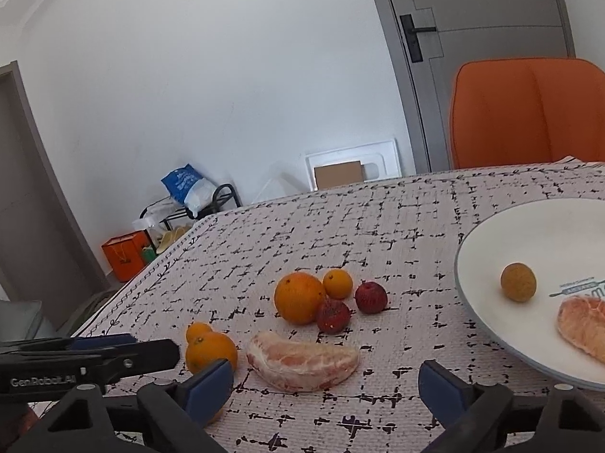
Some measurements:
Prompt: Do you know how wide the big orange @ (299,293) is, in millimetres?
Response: 37 millimetres

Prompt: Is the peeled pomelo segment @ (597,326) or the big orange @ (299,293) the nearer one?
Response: The peeled pomelo segment

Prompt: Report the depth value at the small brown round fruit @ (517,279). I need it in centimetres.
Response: 21.3 centimetres

